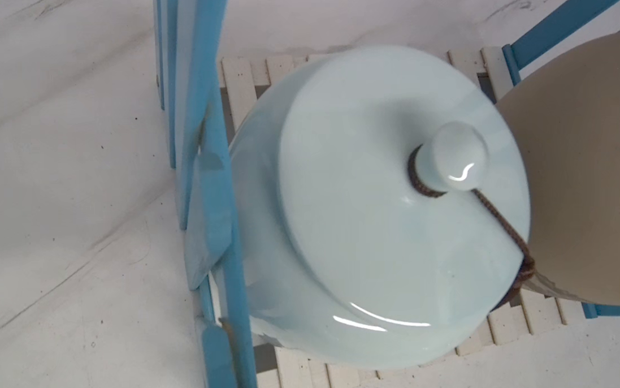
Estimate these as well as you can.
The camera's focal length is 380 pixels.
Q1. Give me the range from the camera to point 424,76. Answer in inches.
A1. Approx. 6 in.

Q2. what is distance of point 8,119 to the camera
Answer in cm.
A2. Approx. 20 cm.

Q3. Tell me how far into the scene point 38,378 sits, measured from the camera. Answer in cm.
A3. Approx. 18 cm.

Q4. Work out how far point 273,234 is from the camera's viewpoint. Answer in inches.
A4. Approx. 5 in.

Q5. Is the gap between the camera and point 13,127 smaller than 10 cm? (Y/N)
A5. N.

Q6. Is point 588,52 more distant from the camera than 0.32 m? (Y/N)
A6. N.

